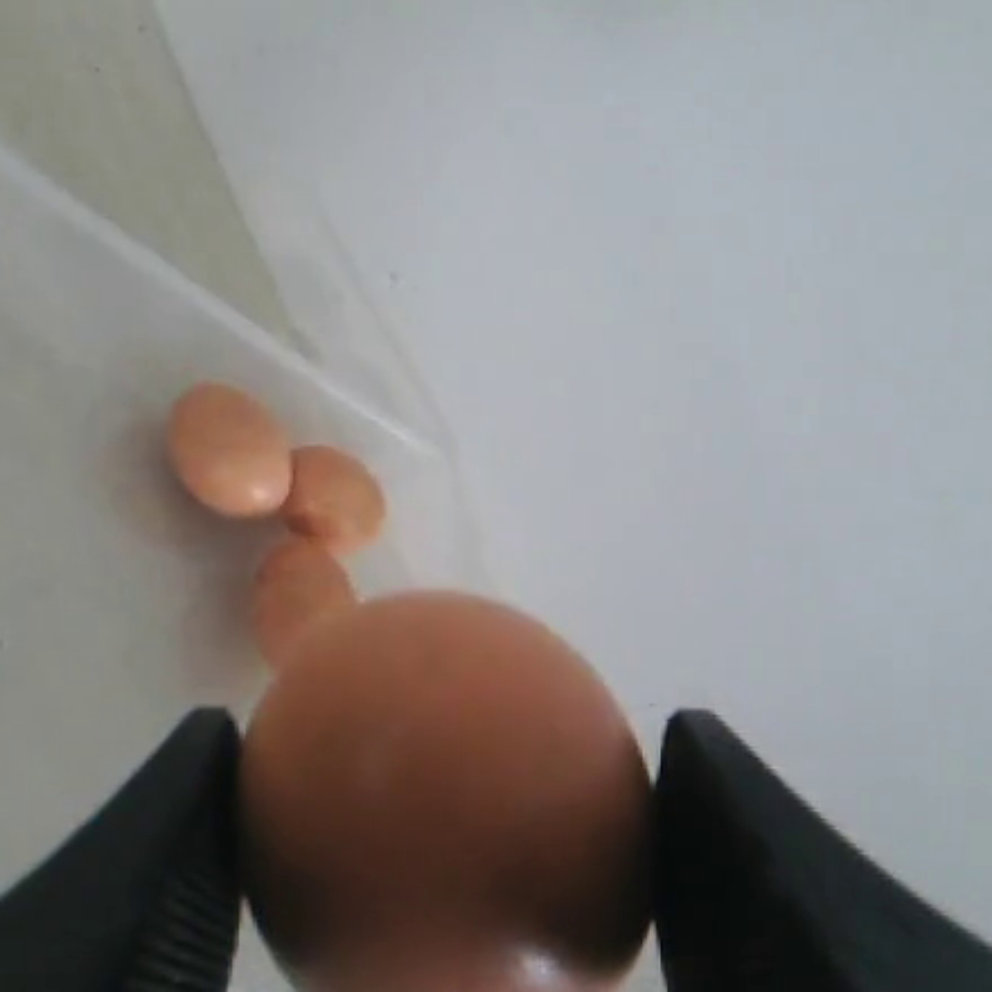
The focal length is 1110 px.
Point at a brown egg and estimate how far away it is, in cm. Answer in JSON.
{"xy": [447, 787], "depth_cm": 9.8}
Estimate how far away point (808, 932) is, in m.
0.077
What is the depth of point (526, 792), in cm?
9.9
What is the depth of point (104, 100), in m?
0.497
